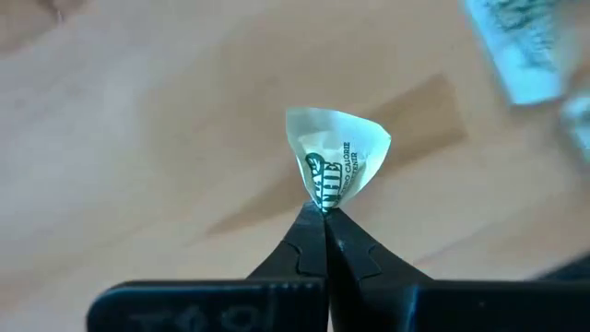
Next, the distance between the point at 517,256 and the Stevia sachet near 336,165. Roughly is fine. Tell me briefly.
Approximately 113 millimetres.

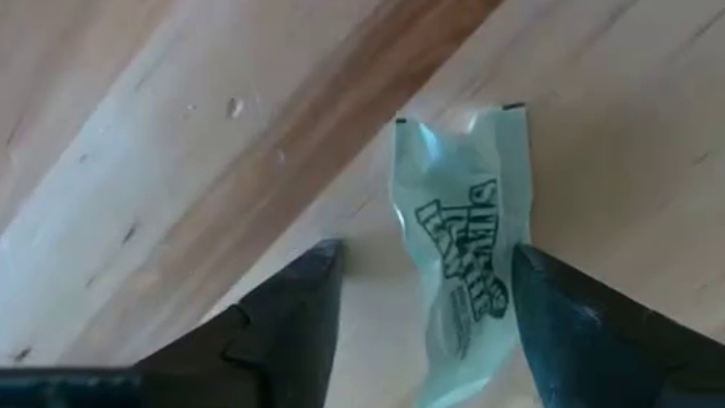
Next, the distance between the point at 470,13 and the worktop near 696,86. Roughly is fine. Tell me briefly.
Approximately 42 millimetres.

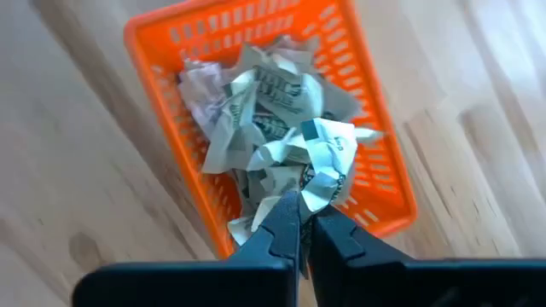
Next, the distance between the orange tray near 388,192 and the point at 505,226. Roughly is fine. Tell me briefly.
Approximately 164 millimetres.

